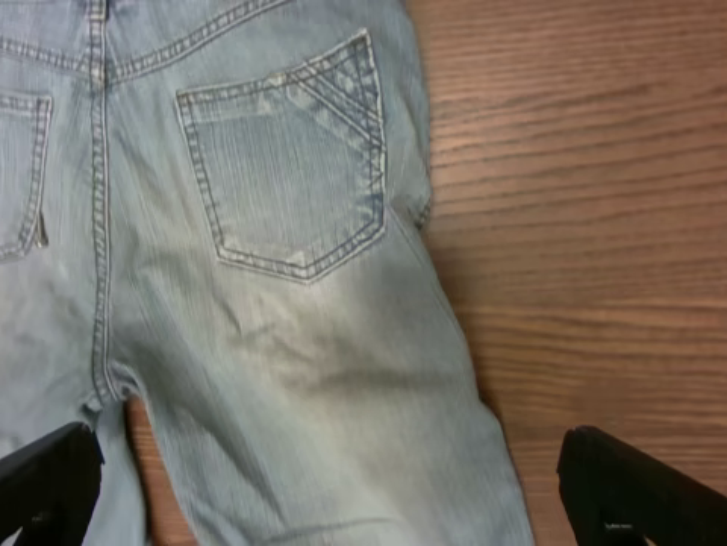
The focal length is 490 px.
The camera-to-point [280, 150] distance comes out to 0.303 m.
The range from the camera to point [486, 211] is 0.292 m.
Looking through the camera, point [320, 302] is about 0.309 m away.
